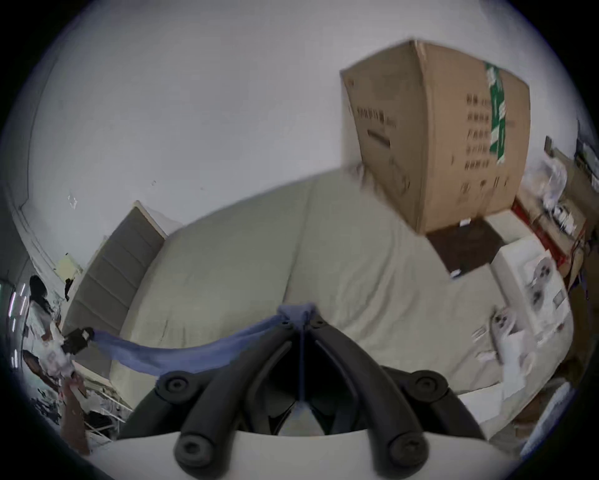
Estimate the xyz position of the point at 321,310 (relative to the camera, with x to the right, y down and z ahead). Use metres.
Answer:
(0.053, 0.167, 0.399)

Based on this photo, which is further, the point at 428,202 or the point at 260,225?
the point at 260,225

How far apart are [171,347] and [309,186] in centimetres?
90.2

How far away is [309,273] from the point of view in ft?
1.599

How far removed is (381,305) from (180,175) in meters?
1.178

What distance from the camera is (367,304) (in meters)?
0.372

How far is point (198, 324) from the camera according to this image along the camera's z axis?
473 mm

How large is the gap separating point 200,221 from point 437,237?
1.225 metres

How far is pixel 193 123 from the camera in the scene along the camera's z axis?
682 mm

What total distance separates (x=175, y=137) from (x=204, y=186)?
348mm

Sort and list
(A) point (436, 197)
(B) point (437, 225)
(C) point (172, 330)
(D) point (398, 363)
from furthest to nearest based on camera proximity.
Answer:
(C) point (172, 330)
(B) point (437, 225)
(A) point (436, 197)
(D) point (398, 363)

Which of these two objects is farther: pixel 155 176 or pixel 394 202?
pixel 155 176

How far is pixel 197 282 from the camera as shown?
62.4 cm

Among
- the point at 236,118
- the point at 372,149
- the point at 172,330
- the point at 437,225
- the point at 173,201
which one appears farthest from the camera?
the point at 173,201

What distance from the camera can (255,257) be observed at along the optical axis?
0.610 metres

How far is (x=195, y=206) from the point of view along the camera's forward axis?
1.032 metres

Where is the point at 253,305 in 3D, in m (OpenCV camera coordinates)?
(-0.131, 0.184, 0.470)

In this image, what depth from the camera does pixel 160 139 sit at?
27.58 inches

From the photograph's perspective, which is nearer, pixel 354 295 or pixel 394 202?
pixel 354 295

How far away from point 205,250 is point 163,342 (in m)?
0.452

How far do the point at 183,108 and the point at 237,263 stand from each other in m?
0.846

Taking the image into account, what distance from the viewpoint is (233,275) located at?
582 millimetres

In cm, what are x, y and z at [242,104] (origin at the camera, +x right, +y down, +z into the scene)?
(-27.0, -64.8, 65.6)
